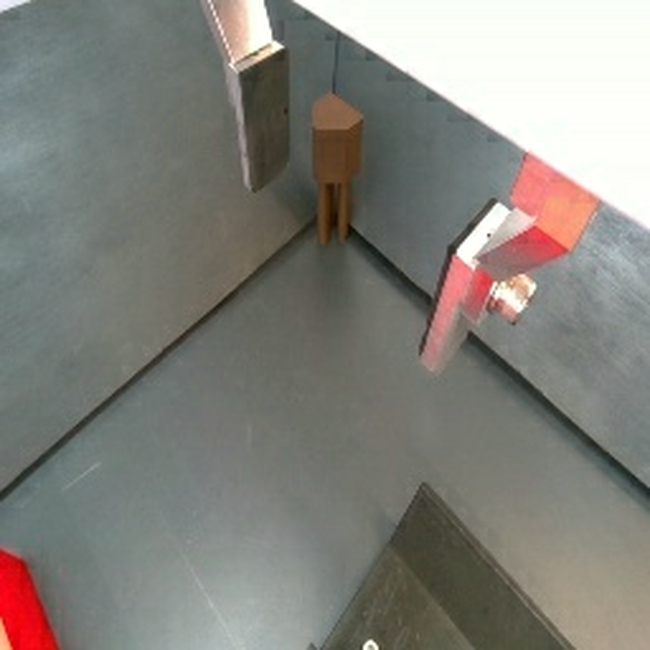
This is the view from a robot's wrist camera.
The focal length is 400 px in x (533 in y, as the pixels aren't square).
Q: Straight-line distance, pixel [125, 163] to pixel [311, 184] (centimetres)? A rough figure will do. Tell me briefly.
A: Around 17 centimetres.
Q: Depth estimate for pixel [633, 404], please. I need it in centimetres. A rough figure will do. Tell me briefly.
A: Pixel [633, 404] sits about 28 centimetres away.
Q: Identify the one closer to the camera: pixel [359, 483] or pixel [311, 184]. Tell me briefly.
A: Pixel [359, 483] is nearer.
Q: what's the real distance pixel [171, 392] to pixel [633, 404]
I need it in centimetres. A rough figure will do. Tell me briefly.
A: roughly 35 centimetres
